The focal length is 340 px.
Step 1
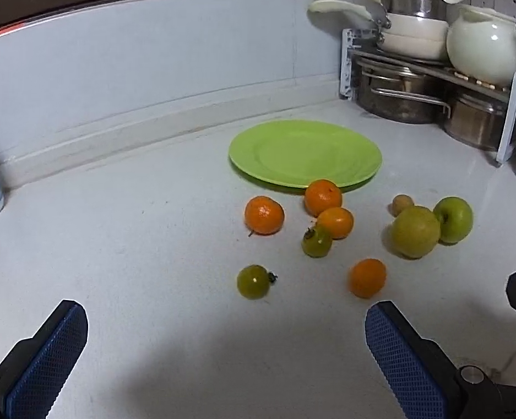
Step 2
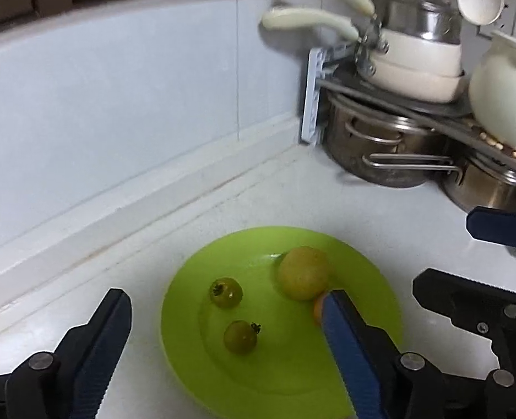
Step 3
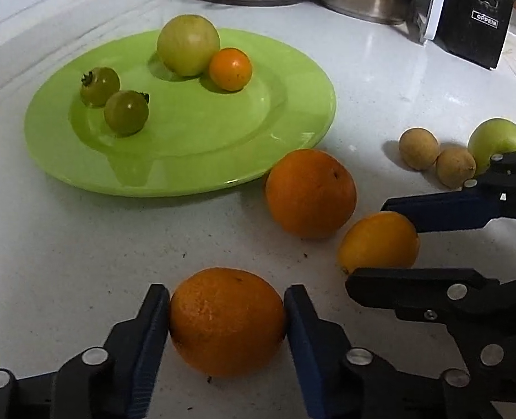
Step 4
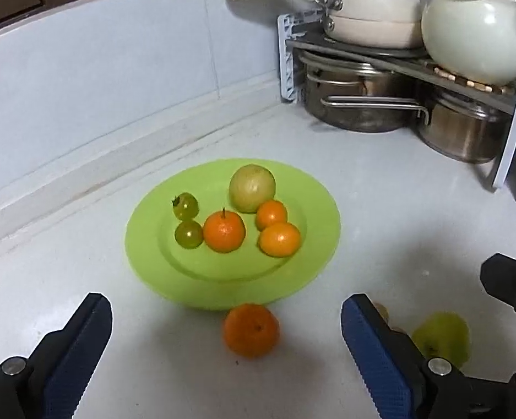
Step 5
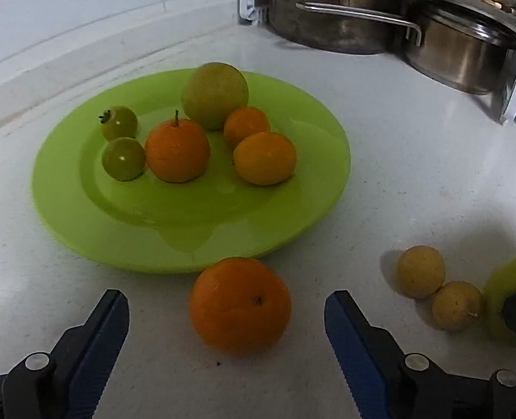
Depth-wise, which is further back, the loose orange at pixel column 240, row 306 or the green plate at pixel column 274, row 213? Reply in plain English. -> The green plate, I'd say.
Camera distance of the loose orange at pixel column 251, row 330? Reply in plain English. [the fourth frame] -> I'd say 9.1 inches.
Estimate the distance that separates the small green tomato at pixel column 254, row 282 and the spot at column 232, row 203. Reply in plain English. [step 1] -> I get 5.8 inches.
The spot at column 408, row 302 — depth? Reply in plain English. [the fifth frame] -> Depth: 6.4 inches.
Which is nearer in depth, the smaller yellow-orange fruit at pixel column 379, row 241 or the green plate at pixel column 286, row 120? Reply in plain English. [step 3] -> Looks like the smaller yellow-orange fruit.
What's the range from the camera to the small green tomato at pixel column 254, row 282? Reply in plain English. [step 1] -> Depth: 10.7 inches.
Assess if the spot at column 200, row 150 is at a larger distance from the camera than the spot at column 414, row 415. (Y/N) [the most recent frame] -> Y
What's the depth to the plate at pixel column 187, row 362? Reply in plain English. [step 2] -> Roughly 9.8 inches.
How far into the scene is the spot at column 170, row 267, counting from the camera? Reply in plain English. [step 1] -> It's 12.3 inches away.
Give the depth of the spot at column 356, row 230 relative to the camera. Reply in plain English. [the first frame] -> About 14.0 inches.
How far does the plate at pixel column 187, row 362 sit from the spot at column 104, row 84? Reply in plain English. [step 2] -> About 10.4 inches.
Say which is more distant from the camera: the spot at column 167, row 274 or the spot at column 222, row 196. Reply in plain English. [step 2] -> I think the spot at column 222, row 196.
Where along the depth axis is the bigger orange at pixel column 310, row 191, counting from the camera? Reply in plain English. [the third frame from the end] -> 5.5 inches or so.
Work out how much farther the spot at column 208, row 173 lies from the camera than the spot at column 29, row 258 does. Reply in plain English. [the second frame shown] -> By about 5.8 inches.
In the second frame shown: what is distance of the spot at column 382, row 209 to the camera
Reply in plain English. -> 17.2 inches.
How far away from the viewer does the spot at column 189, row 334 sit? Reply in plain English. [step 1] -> Depth: 9.9 inches.
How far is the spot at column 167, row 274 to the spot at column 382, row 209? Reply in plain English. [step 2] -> Roughly 11.3 inches.
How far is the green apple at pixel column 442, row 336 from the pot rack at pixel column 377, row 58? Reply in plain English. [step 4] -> I'd say 14.2 inches.
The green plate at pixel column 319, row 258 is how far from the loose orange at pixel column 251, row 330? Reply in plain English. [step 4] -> About 4.0 inches, straight-line.
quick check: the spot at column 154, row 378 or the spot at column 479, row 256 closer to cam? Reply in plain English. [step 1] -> The nearer one is the spot at column 154, row 378.
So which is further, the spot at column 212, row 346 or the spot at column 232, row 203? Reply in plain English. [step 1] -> My answer is the spot at column 232, row 203.
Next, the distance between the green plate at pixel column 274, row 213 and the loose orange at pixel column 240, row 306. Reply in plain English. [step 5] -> Roughly 2.8 inches.
